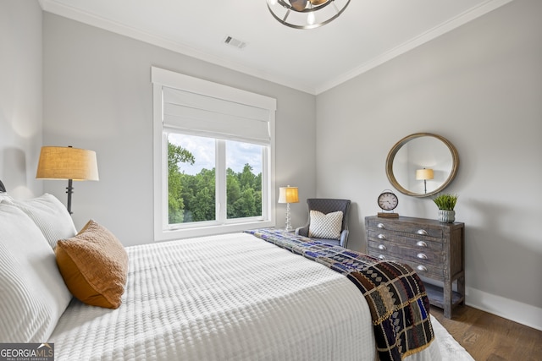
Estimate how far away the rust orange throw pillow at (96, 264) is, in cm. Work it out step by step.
Endpoints: (92, 219), (92, 306)
Physical span ≈ 34.3 cm
Span in the image = 306 − 219 = 87 px
Focal length ≈ 230 px
Depth = focal length × physical span / span in the image = 230 × 34.3 / 87 = 90.7 cm
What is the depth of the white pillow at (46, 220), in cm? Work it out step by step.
Endpoints: (7, 201), (55, 247)
Physical span ≈ 32.2 cm
Span in the image = √((55 − 7)² + (247 − 201)²) = 66 px
Depth = focal length × physical span / span in the image = 230 × 32.2 / 66 = 112.2 cm
